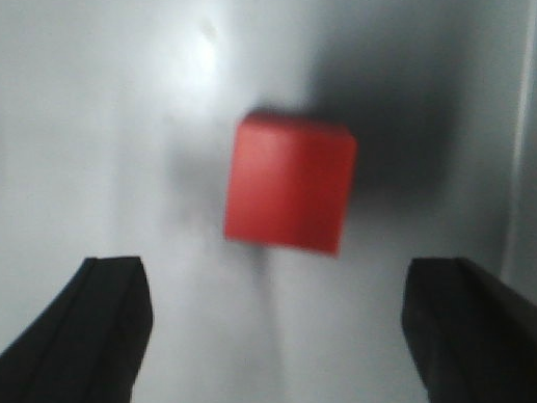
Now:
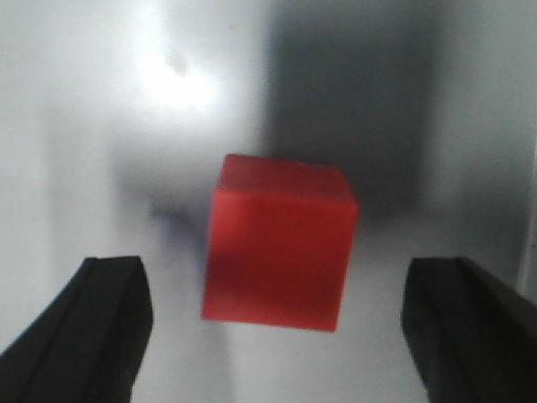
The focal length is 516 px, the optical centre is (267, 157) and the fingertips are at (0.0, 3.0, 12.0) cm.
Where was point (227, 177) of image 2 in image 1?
[247, 120]
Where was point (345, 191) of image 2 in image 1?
[346, 133]
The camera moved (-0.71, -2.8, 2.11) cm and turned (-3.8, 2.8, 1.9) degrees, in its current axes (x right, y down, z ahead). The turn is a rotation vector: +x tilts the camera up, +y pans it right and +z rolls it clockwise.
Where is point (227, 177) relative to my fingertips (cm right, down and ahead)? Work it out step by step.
In image 1: (247, 120)
Lens distortion: small
With the camera's turn undone = (247, 120) rotated by (3.8, -2.8, -1.9) degrees = (220, 86)
Disparity in y = 86 - 177 = -91 px
Pixels from centre = 86 - 157 = -71 px
Depth = (focal length · move down - pixels from centre · move ahead) / disparity = (516 · (-2.8) - (-71) · 2.11) / (-91) = (-1444.8 - (-149.81)) / (-91) = -1294.99 / (-91) = 14.2 cm
Right of the camera = (x - centre x) · depth / focal length = (227 - 267) · 14.2 / 516 = -1.1 cm
Down from the camera = (y - centre y) · depth / focal length = (177 - 157) · 14.2 / 516 = 0.6 cm
From the fingertips = (right, down, depth) - fingertips = (-1.1, 0.6, 14.2) - (0.0, 3.0, 12.0) = (-1.1, -2.4, 2.2) cm
Between the fingers? no
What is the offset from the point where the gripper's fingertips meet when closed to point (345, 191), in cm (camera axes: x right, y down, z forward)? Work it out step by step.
In image 1: (346, 133)
Lens distortion: small
With the camera's turn undone = (346, 133) rotated by (3.8, -2.8, -1.9) degrees = (319, 97)
Disparity in y = 97 - 191 = -94 px
Pixels from centre = 97 - 157 = -60 px
Depth = (focal length · move down - pixels from centre · move ahead) / disparity = (516 · (-2.8) - (-60) · 2.11) / (-94) = (-1444.8 - (-126.6)) / (-94) = -1318.2 / (-94) = 14.0 cm
Right of the camera = (x - centre x) · depth / focal length = (345 - 267) · 14.0 / 516 = 2.1 cm
Down from the camera = (y - centre y) · depth / focal length = (191 - 157) · 14.0 / 516 = 0.9 cm
From the fingertips = (right, down, depth) - fingertips = (2.1, 0.9, 14.0) - (0.0, 3.0, 12.0) = (2.1, -2.1, 2.0) cm
Between the fingers? no
